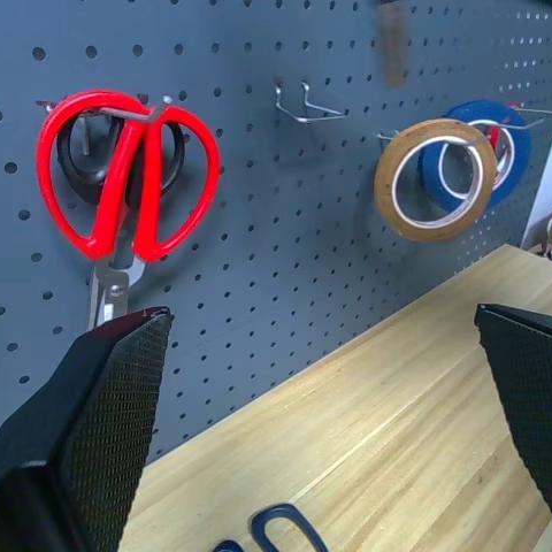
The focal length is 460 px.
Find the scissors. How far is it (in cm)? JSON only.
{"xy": [131, 178], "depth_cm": 21.8}
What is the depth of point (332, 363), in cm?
42.8
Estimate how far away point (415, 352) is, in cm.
44.7
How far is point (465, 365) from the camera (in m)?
0.44
